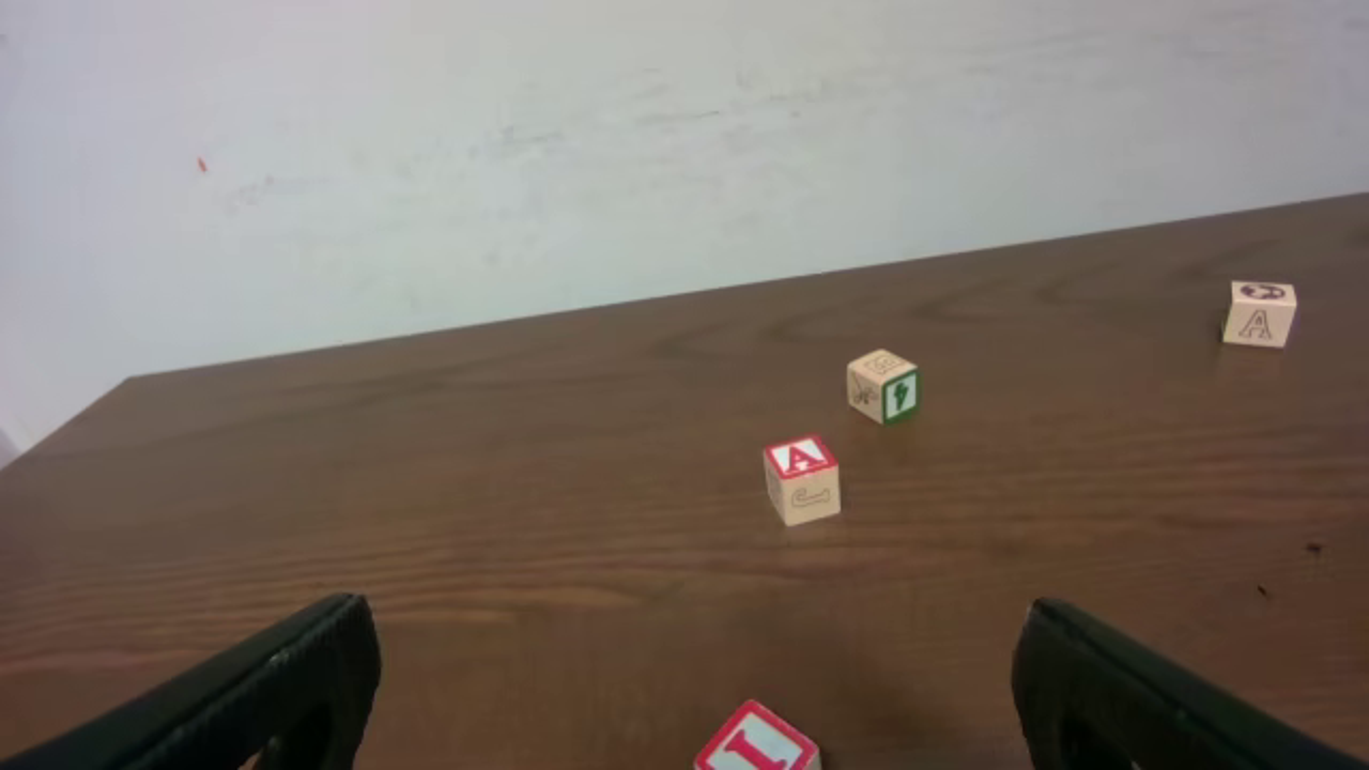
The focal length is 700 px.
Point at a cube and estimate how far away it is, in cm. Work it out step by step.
Position in the image: (801, 463)
Edge pixels: (793, 439), (813, 518)
Apparent size = √((813 − 793)² + (518 − 439)²) = 81 px
True size ≈ 4.0 cm
Distance = focal length × true size ÷ apparent size = 700 × 4.0 ÷ 81 = 34.6 cm
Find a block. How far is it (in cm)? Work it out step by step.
Position in the image: (1263, 313)
Edge pixels: (1257, 346), (1263, 284)
Apparent size = √((1263 − 1257)² + (346 − 284)²) = 62 px
True size ≈ 3.7 cm
Distance = focal length × true size ÷ apparent size = 700 × 3.7 ÷ 62 = 41.8 cm
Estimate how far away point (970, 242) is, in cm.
63.3
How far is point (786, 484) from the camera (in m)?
0.337
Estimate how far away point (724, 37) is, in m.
0.555
